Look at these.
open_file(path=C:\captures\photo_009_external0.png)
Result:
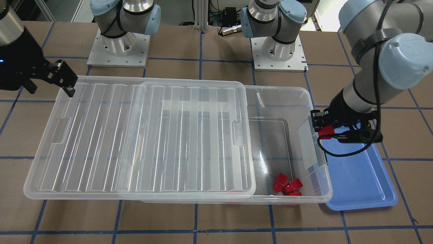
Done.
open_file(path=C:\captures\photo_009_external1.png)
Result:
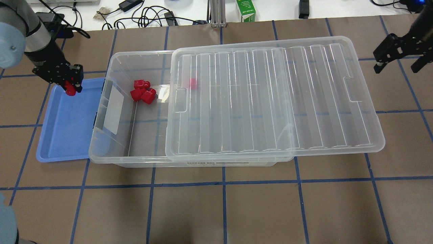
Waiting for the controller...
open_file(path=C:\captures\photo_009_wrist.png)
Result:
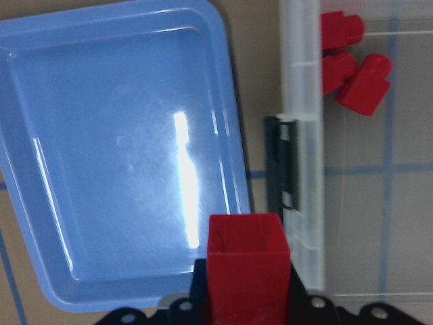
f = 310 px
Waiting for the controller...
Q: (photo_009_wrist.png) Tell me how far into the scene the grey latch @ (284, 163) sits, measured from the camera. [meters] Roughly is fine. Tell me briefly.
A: Roughly 0.19 metres from the viewpoint.
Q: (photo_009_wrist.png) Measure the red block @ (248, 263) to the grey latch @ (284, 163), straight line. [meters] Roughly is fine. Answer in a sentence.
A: That's roughly 0.09 metres.
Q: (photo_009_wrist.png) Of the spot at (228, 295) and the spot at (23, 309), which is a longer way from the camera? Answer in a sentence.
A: The spot at (23, 309) is the farther one.
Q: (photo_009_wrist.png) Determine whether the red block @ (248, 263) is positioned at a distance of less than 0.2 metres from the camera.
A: Yep
